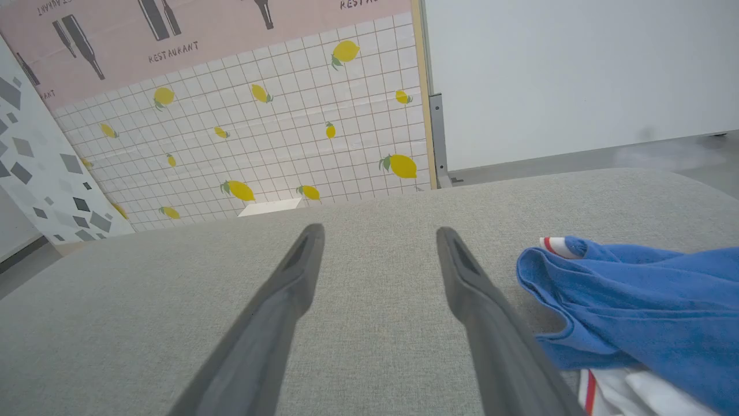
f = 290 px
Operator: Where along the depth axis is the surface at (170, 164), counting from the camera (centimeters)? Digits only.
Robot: 100.7
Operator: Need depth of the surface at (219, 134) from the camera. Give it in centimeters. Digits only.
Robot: 93.0
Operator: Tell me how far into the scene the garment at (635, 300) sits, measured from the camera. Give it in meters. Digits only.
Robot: 0.157
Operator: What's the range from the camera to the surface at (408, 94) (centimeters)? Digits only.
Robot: 81.3
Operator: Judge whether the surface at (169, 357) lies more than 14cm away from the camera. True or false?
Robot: true
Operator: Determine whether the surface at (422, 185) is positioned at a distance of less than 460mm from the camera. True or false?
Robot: false
